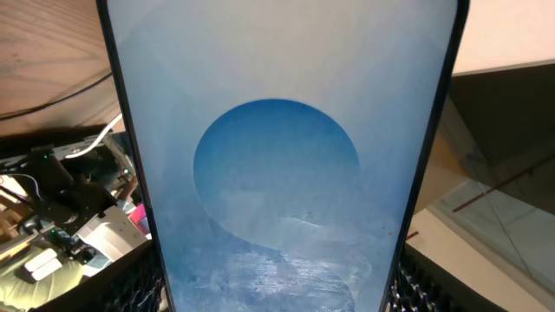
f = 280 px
From where the picture was taken, the phone at (277, 164) is about 75 mm away.
The direct distance between the point at (207, 231) and the phone at (277, 164) works out to 31 mm.
The z-distance from the camera to the point at (244, 43) is 63 mm.
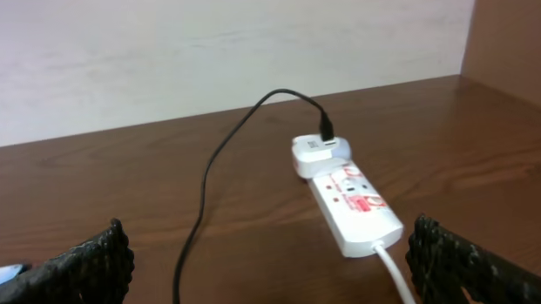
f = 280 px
From where the picture was taken, the socket at (354, 204) is about 308 mm away.
The direct distance between the socket at (354, 204) and the point at (327, 254) works out to 61 mm.
The z-distance from the camera to the plug at (314, 154) is 346 mm.
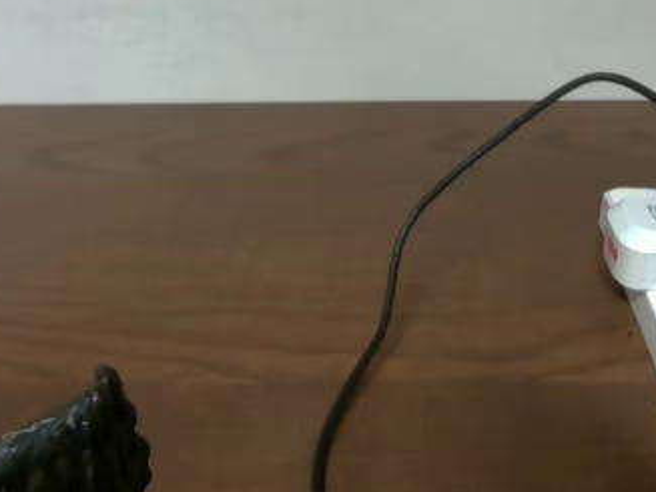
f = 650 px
From where the picture was taken, the point at (642, 63) is about 559 mm away.
The direct distance between the point at (536, 149) and the point at (574, 432) works out to 284 mm.
The z-distance from the camera to the point at (536, 149) is 516 mm.
